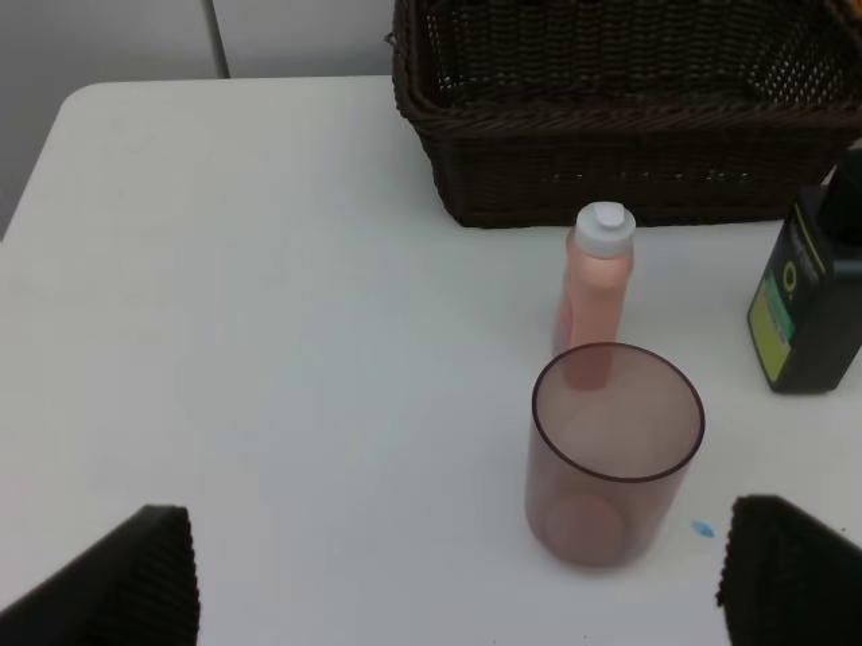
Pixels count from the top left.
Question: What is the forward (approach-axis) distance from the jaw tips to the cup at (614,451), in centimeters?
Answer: 24.4 centimeters.

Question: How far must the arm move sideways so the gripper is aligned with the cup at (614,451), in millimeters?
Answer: Right: 85 millimeters.

